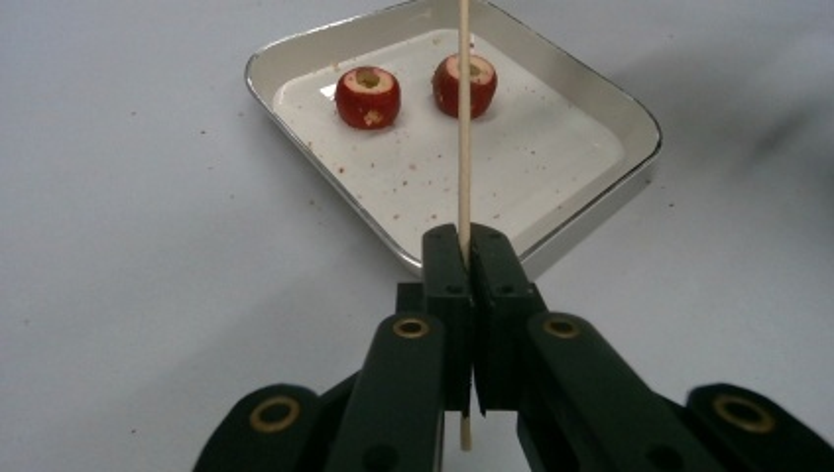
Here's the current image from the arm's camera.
From the viewpoint of this photo, the small cored fruit located at (368,85) is 7.6 inches away.
The camera sees the tray at a depth of 8.2 inches.
A grasp on the small cored fruit located at (368,85) requires a jaw opening of about 1.1 inches.
